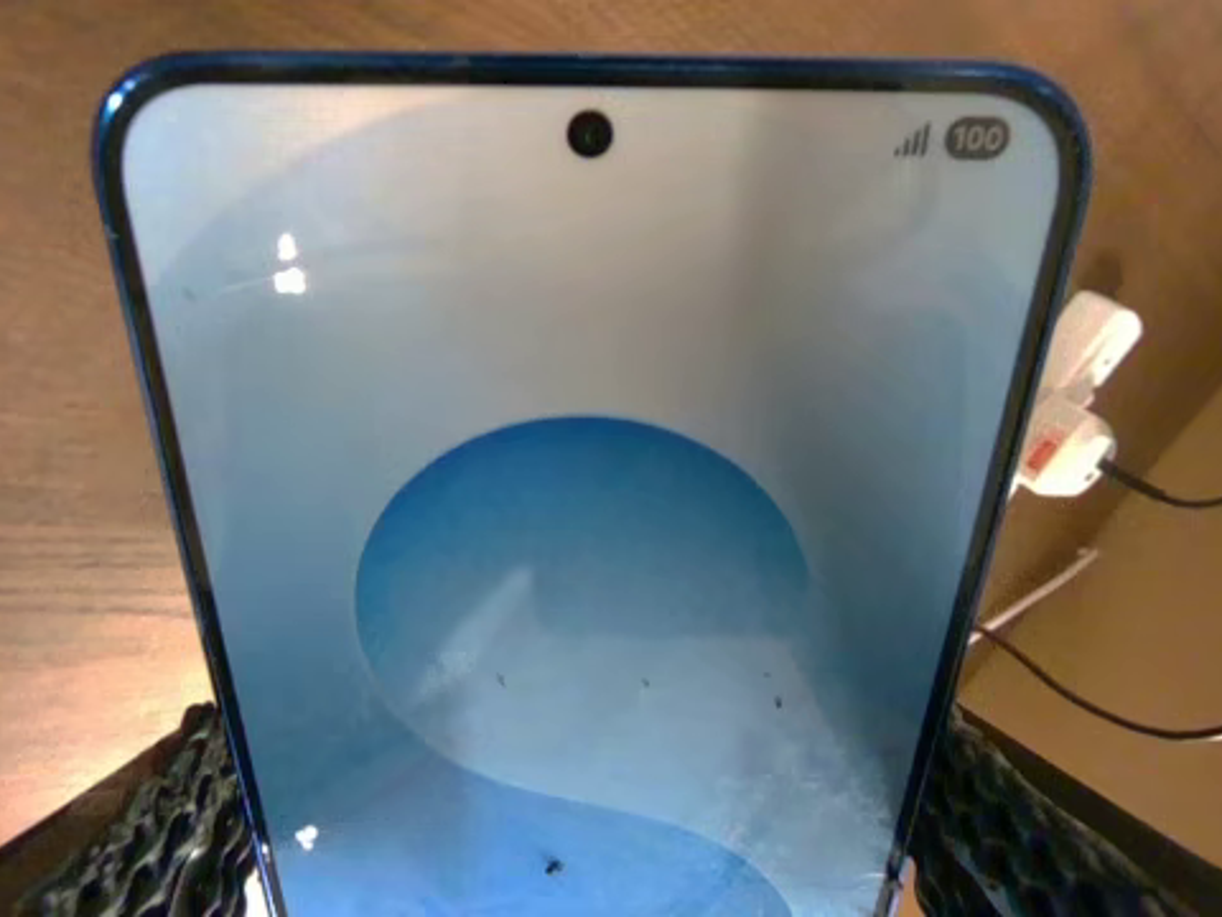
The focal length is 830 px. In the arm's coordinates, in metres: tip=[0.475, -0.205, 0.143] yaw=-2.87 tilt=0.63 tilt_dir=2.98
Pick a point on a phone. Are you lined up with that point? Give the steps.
Phone: at (591, 317)
Going straight down, the gripper lands at: (581, 753)
Error right in the image ≈ 0.004 m
Error up in the image ≈ 0.053 m
Image right, in the arm's axes = (cos(yaw), sin(yaw)) = (cos(-2.87), sin(-2.87)) = (-0.963, -0.268)
Image up, in the arm's axes = (-sin(yaw), cos(yaw)) = (0.268, -0.963)
Move = error right × image right + error up × image up = 0.004 × (-0.963, -0.268) + 0.053 × (0.268, -0.963) = (0.010, -0.052) m
New position = tip + move = (0.475, -0.205) + (0.010, -0.052) = (0.485, -0.257) m
Length of the move = √(0.010² + (-0.052)²) = 0.053 m
Lined up (within 0.02 m)? 0.053 ≥ 0.02, so no
